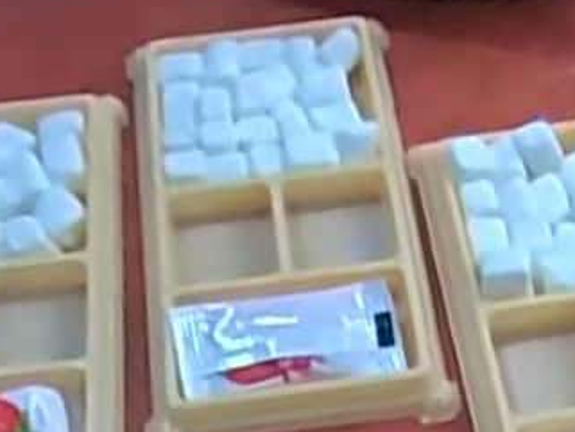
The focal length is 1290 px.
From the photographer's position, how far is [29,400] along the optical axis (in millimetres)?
335

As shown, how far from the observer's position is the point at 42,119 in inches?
15.44

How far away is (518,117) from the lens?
390mm

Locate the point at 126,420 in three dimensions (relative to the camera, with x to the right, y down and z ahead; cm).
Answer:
(-4.3, 5.4, 34.3)

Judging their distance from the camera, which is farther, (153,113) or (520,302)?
(153,113)

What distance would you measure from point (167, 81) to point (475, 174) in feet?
0.321

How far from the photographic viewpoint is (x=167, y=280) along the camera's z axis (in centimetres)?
35.7

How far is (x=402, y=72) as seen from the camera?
1.317 ft

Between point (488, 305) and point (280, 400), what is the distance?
0.197 feet

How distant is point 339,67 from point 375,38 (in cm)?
1.8

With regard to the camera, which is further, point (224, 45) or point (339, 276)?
point (224, 45)

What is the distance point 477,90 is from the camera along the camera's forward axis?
395mm

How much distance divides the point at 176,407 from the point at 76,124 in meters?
0.099

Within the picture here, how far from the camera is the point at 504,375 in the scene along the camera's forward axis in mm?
341

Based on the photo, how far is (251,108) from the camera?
0.385 meters

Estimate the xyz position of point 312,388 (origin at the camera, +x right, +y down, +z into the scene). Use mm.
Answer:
(6, 45, 333)

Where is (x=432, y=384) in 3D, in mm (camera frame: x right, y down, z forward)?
(38, 44, 334)

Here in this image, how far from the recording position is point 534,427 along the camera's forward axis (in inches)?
12.77

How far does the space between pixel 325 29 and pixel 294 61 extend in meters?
0.016

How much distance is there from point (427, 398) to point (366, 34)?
122mm

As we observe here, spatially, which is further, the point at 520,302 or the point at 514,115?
the point at 514,115
